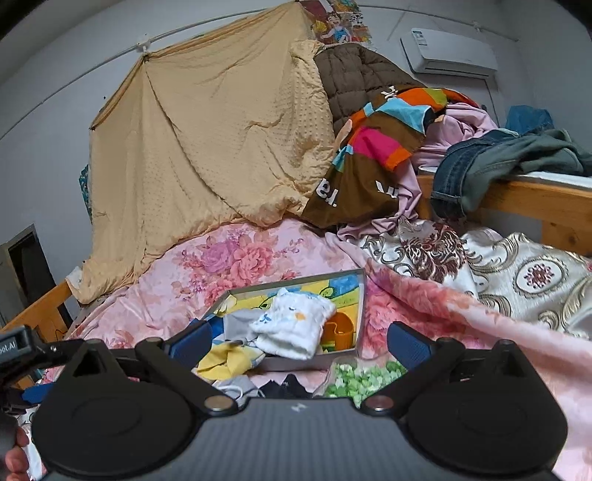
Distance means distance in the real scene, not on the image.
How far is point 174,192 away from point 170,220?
135 mm

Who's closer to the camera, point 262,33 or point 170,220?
point 170,220

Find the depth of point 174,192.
1004 mm

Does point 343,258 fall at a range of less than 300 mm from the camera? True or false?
false

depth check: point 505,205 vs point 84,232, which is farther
point 84,232

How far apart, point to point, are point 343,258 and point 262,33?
1300 mm

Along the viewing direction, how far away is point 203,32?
1055 mm

